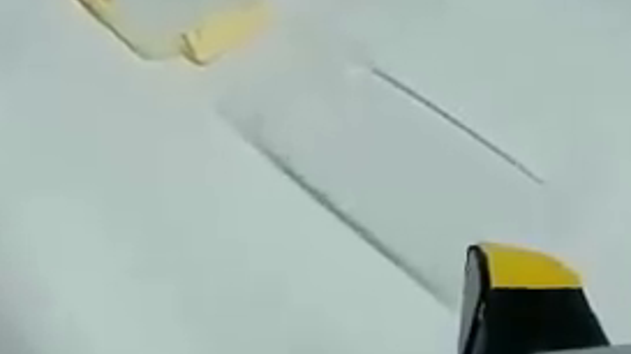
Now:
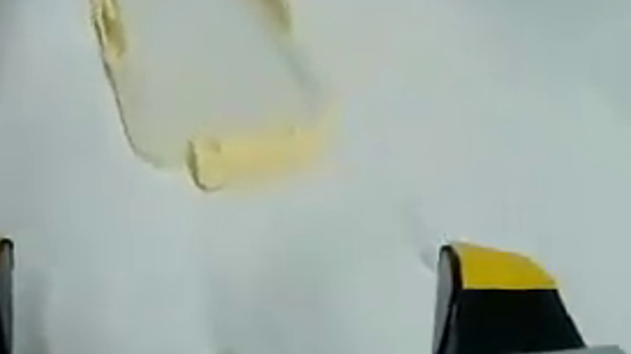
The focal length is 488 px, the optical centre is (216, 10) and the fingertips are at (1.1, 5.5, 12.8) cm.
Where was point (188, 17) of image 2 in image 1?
out of view
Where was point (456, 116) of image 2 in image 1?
out of view
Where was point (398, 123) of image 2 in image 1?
[316, 0]
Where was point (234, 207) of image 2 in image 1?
[224, 68]
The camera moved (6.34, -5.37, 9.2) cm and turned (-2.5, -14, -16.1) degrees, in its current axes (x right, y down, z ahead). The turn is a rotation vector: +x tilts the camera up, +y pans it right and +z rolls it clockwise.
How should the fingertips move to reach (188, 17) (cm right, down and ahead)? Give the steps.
Match in image 1: out of view, so can't triangulate
Depth ≈ 30.6 cm
Right of the camera = (x - centre x) * depth / focal length = (188 - 216) * 30.6 / 488 = -1.8 cm
Down from the camera = (y - centre y) * depth / focal length = (17 - 10) * 30.6 / 488 = 0.4 cm
Offset = (right, down, depth) - fingertips = (-1.8, 0.4, 30.6) - (1.1, 5.5, 12.8) = (-2.9, -5.1, 17.8) cm
Between the fingers? no
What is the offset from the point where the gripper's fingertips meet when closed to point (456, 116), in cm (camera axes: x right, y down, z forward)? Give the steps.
Match in image 1: out of view, so can't triangulate
Depth ≈ 26.7 cm
Right of the camera ≈ 14.6 cm
Down from the camera ≈ 6.5 cm
Offset = (right, down, depth) - fingertips = (14.6, 6.5, 26.7) - (1.1, 5.5, 12.8) = (13.5, 1.0, 13.9) cm
Between the fingers? no
